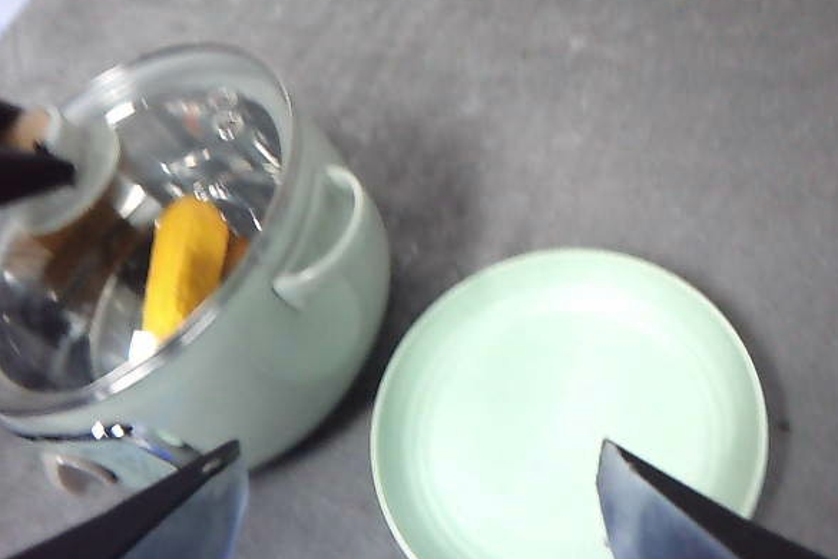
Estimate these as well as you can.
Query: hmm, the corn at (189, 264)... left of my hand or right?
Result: Left
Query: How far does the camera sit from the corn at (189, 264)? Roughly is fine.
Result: 16 inches
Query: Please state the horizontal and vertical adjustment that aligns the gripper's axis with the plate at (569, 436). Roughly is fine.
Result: Right by 3 inches and down by 4 inches
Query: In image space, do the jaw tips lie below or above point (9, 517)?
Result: Above
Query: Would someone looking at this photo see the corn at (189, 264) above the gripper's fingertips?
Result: Yes
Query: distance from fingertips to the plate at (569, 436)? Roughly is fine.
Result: 9 inches
